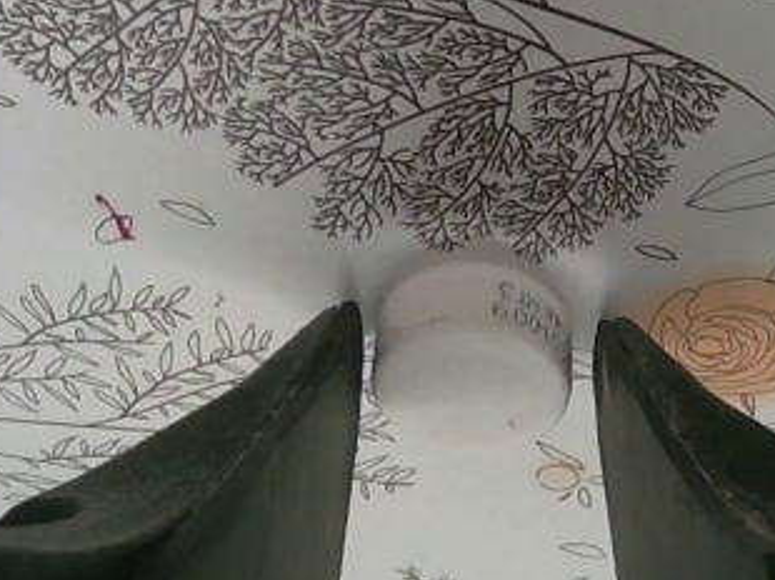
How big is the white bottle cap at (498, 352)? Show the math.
Real span ≈ 2.8 cm
Endpoints: (376, 352), (568, 352)
Span in the image = 568 − 376 = 192 px
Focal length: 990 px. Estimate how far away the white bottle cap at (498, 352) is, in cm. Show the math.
Depth = focal length × real span ÷ span in the image = 990 × 2.8 ÷ 192 = 14.4 cm
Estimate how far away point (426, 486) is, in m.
0.178
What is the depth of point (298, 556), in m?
0.097
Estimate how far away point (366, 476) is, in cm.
17.7
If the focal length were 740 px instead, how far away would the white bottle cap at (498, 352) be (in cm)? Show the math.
Depth = focal length × real span ÷ span in the image = 740 × 2.8 ÷ 192 = 10.8 cm
